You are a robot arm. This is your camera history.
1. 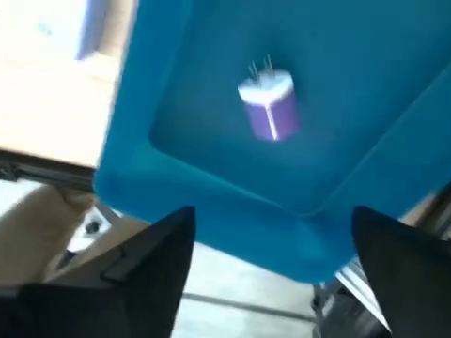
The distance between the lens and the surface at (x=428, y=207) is 25.6 centimetres.
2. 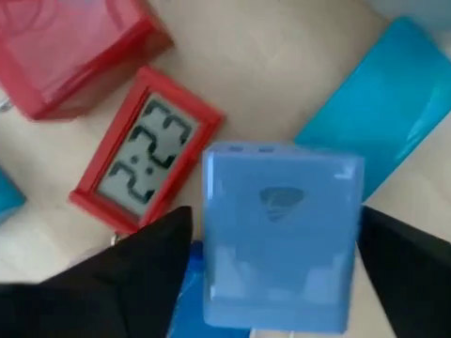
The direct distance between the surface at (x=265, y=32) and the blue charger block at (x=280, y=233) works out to 7.8 centimetres.
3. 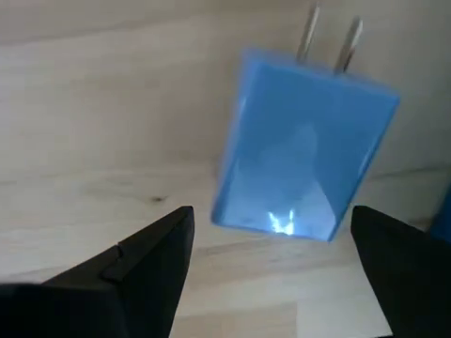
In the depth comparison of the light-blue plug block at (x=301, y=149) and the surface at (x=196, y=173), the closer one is the light-blue plug block at (x=301, y=149).
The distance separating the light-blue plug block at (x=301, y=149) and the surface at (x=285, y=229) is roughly 2.9 centimetres.
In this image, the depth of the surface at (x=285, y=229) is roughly 10.0 centimetres.
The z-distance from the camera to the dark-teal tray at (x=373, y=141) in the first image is 22.7 centimetres.
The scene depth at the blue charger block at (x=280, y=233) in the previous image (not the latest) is 8.6 centimetres.
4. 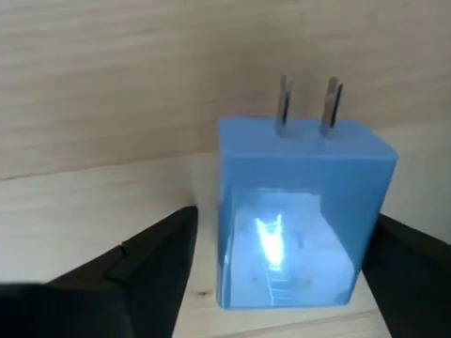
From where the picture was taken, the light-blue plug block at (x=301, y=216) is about 8.0 centimetres away.
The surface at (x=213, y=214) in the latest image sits 11.0 centimetres from the camera.
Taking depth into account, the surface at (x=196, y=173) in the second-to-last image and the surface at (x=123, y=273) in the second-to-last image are 6.3 centimetres apart.
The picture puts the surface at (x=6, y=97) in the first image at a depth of 26.3 centimetres.
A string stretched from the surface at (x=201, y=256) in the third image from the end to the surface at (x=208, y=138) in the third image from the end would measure 4.9 centimetres.
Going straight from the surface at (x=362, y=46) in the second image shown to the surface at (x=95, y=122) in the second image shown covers 11.3 centimetres.
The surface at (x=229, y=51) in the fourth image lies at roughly 8.5 centimetres from the camera.
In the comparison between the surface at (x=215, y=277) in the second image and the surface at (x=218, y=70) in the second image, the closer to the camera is the surface at (x=215, y=277) in the second image.
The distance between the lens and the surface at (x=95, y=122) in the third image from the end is 13.5 centimetres.
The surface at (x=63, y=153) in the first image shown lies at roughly 29.0 centimetres from the camera.
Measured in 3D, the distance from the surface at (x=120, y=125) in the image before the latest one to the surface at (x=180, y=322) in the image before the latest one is 11.4 centimetres.
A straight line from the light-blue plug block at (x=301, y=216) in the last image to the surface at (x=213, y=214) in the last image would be 3.9 centimetres long.
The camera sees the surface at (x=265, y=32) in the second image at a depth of 11.7 centimetres.
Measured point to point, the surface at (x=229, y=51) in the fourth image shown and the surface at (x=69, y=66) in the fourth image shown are 4.4 centimetres apart.
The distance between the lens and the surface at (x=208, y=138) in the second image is 11.8 centimetres.
